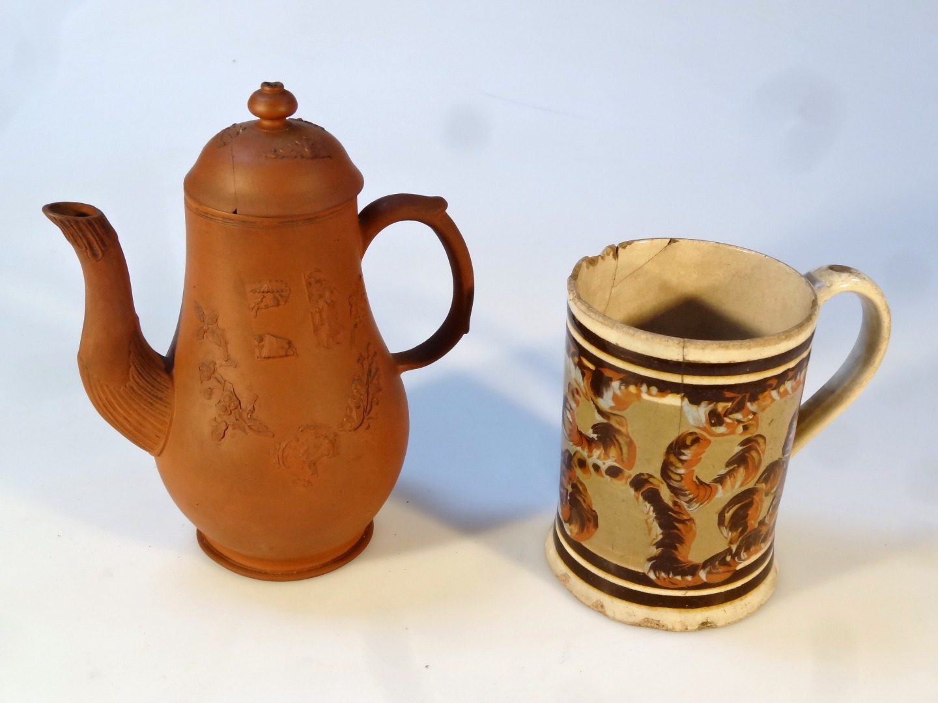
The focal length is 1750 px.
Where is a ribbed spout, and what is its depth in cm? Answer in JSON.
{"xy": [115, 334], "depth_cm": 74.1}
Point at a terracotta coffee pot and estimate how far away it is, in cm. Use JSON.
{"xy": [264, 345], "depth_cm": 73.3}
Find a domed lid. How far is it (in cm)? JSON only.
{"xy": [273, 163], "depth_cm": 71.3}
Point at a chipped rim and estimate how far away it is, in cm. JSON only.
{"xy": [688, 344], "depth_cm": 70.4}
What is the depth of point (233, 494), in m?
0.753
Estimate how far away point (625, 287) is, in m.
0.799
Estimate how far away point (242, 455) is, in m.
0.746
